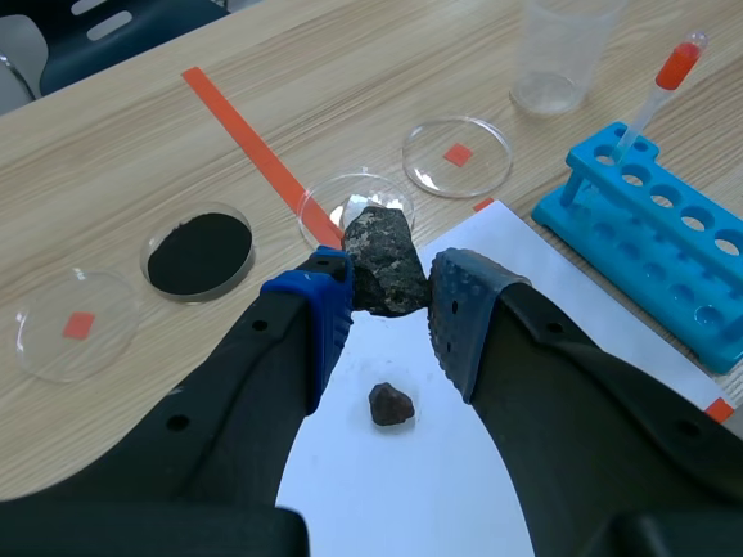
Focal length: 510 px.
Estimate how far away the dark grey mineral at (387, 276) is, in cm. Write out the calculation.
Physical size ≈ 3.1 cm
Edges: (374, 207), (395, 316)
Size in pixels = √((395 - 374)² + (316 - 207)²) = 111 px
Distance = focal length × physical size / size in pixels = 510 × 3.1 / 111 = 14.2 cm
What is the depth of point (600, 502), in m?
0.080
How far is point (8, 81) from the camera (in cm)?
116.0
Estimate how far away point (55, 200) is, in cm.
43.9
